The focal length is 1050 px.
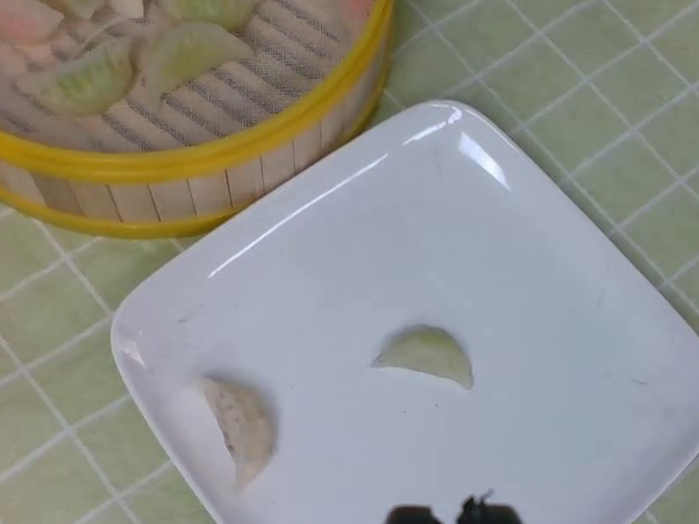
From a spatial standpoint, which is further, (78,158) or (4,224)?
(4,224)

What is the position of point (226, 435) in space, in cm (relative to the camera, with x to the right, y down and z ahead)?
(-5.7, 8.0, 48.7)

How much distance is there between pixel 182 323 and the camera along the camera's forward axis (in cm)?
51.4

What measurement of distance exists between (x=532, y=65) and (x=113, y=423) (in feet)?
0.983

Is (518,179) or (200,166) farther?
(518,179)

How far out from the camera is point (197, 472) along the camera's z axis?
0.479 m

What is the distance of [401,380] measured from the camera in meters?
0.510

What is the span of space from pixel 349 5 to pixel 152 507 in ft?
0.894

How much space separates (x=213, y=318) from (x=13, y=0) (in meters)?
0.187

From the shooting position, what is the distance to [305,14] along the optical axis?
1.862 feet

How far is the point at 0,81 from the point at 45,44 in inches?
1.15

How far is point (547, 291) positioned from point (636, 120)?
122 mm

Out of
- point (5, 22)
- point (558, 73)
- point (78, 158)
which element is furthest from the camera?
point (558, 73)

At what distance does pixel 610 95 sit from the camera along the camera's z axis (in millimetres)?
588

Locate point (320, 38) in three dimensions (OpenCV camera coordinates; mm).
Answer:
(-15, -116, 559)

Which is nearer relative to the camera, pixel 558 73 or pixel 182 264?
pixel 182 264

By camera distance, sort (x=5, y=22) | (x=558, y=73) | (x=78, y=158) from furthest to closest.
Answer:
(x=558, y=73)
(x=5, y=22)
(x=78, y=158)

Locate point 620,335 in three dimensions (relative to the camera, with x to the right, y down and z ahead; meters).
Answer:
(0.137, 0.037, 0.521)

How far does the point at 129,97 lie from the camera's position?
1.778 feet

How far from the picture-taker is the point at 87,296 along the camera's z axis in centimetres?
53.2

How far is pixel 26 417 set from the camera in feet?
1.651

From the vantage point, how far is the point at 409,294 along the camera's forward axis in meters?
0.529

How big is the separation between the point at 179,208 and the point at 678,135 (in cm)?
27.6
